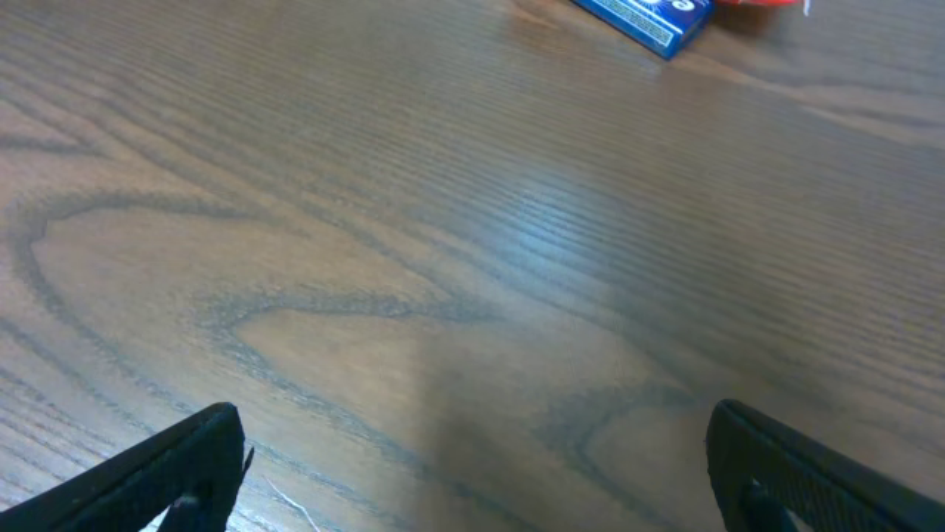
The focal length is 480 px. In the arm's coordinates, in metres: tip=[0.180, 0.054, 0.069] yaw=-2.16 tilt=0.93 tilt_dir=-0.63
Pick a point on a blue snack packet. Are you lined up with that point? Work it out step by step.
Blue snack packet: at (660, 22)
Where the gripper would land, going straight down: (454, 476)
Offset right in the picture ≈ 0.104 m
Offset up in the picture ≈ 0.222 m
Picture right, in the arm's axes = (cos(yaw), sin(yaw)) = (cos(-2.16), sin(-2.16)) = (-0.556, -0.831)
Picture up, in the arm's axes = (-sin(yaw), cos(yaw)) = (0.831, -0.556)
Move = offset right * picture right + offset up * picture up = 0.104 * (-0.556, -0.831) + 0.222 * (0.831, -0.556) = (0.127, -0.210) m
Target = tip + move = (0.180, 0.054) + (0.127, -0.210) = (0.307, -0.156) m
Distance to move = sqrt(0.127^2 + (-0.210)^2) = 0.245 m
Lined up (within 0.02 m)? 0.245 >= 0.02, so no
